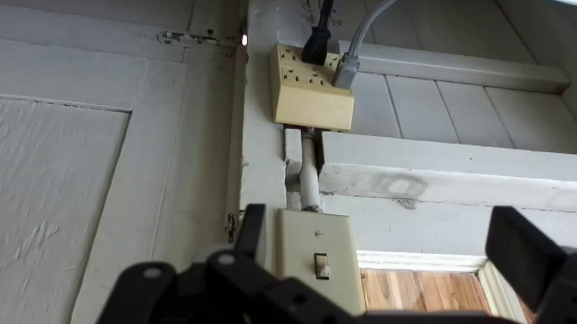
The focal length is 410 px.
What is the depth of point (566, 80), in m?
0.680
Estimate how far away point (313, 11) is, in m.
0.686
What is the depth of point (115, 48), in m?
0.554
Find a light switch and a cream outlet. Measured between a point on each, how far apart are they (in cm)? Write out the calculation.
Light switch: pixel (318, 245), depth ≈ 35.0 cm
Cream outlet: pixel (315, 105), depth ≈ 44.0 cm
Offset in the image plane ≈ 13.4 cm
Depth offset = 44.0 - 35.0 = 9.0 cm
Total distance = √(offset in the image plane² + depth offset²) = √(13.4² + 9.0²) = 16.1 cm
